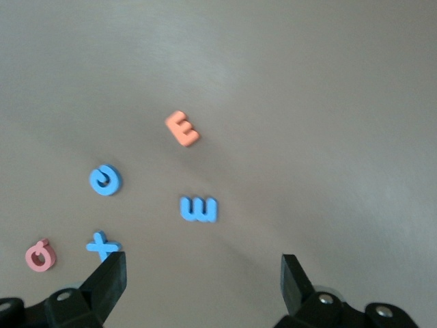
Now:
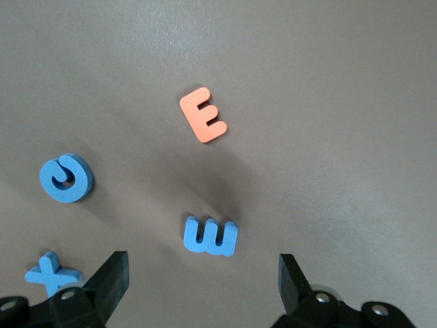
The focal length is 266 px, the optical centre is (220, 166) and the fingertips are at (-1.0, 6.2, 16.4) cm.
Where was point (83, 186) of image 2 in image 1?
[116, 184]
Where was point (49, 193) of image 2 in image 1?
[95, 190]
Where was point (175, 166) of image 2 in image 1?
[170, 164]
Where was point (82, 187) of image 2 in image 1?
[115, 185]
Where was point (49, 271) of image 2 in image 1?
[100, 242]
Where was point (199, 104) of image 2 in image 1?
[177, 122]
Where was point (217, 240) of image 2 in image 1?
[204, 211]
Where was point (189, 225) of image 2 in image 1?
[183, 202]
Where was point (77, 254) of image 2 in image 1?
[116, 230]
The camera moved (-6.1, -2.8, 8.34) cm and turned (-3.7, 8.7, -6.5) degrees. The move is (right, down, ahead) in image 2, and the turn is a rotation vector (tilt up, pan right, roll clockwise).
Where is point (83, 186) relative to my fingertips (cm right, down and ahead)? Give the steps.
Match in image 1: (116, 184)
Lens distortion: small
Corrected for the turn = (116, 184) rotated by (3.7, -8.7, 6.5) degrees = (66, 152)
Parallax in y = 152 - 186 = -34 px
Pixels from centre = 152 - 166 = -14 px
Depth = (focal length * move down - pixels from centre * move ahead) / parallax = (266 * (-2.8) - (-14) * 8.34) / (-34) = (-744.8 - (-116.76)) / (-34) = -628.04 / (-34) = 18.5 cm
Right of the camera = (x - centre x) * depth / focal length = (83 - 220) * 18.5 / 266 = -9.5 cm
Down from the camera = (y - centre y) * depth / focal length = (186 - 166) * 18.5 / 266 = 1.4 cm
From the fingertips = (right, down, depth) - fingertips = (-9.5, 1.4, 18.5) - (-1.0, 6.2, 16.4) = (-8.5, -4.8, 2.1) cm
Between the fingers? no
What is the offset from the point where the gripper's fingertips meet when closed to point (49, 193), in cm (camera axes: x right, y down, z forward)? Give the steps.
Match in image 1: (95, 190)
Lens distortion: small
Corrected for the turn = (95, 190) rotated by (3.7, -8.7, 6.5) degrees = (41, 156)
Parallax in y = 156 - 193 = -37 px
Pixels from centre = 156 - 166 = -10 px
Depth = (focal length * move down - pixels from centre * move ahead) / parallax = (266 * (-2.8) - (-10) * 8.34) / (-37) = (-744.8 - (-83.4)) / (-37) = -661.4 / (-37) = 17.9 cm
Right of the camera ≈ -11.7 cm
Down from the camera ≈ 1.8 cm
From the fingertips = (right, down, depth) - fingertips = (-11.7, 1.8, 17.9) - (-1.0, 6.2, 16.4) = (-10.7, -4.4, 1.5) cm
Between the fingers? no
